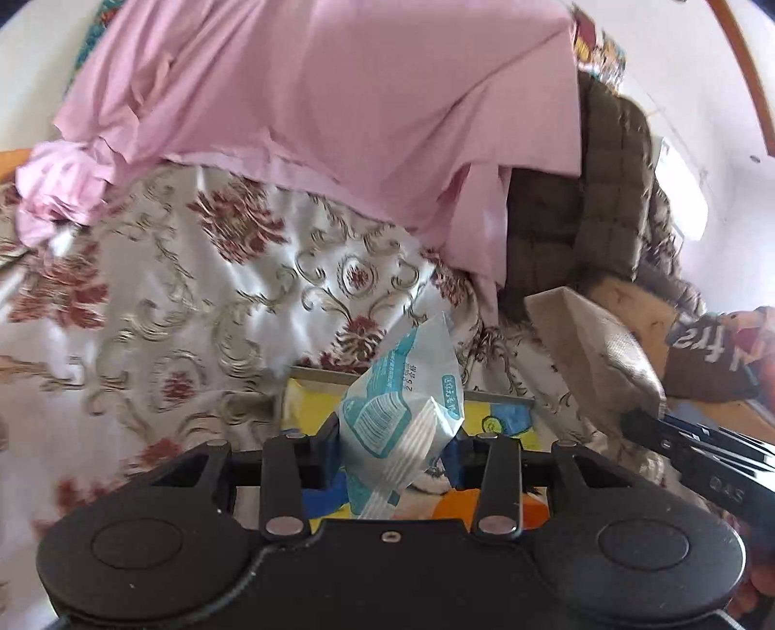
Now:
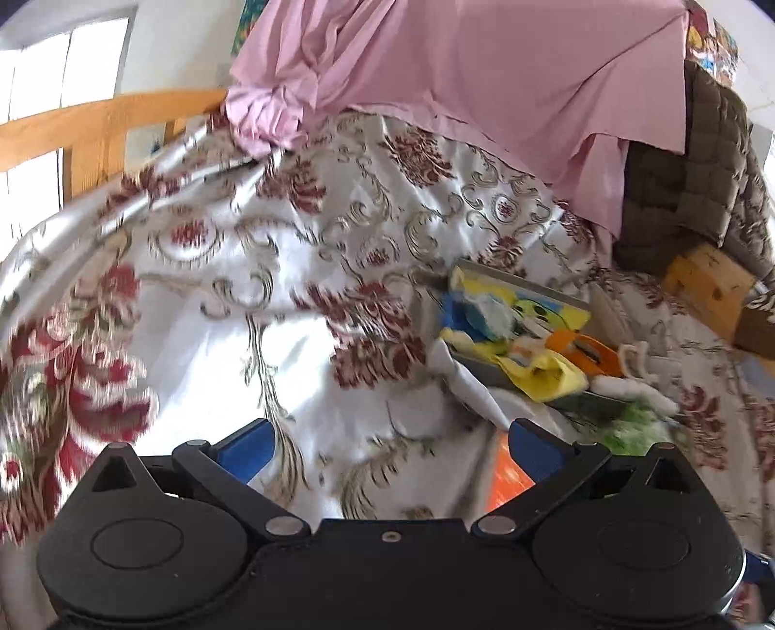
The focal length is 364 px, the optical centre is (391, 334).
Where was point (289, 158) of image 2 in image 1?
[79, 239]
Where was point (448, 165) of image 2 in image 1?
[280, 224]
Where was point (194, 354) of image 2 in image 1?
out of view
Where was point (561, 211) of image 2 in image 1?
[431, 268]
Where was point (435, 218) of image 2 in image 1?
[257, 309]
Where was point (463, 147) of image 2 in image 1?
[301, 196]
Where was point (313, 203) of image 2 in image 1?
[90, 312]
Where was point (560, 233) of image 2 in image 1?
[432, 298]
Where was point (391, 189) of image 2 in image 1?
[196, 273]
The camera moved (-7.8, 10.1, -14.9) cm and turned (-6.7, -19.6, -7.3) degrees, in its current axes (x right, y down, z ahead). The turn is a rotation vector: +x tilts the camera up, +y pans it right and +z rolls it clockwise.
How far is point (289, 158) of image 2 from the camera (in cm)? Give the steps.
In image 1: (79, 239)
Lens distortion: too large to triangulate
Depth ≈ 59.7 cm
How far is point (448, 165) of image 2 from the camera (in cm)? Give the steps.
In image 1: (280, 224)
Lens distortion: too large to triangulate
Depth ≈ 65.0 cm
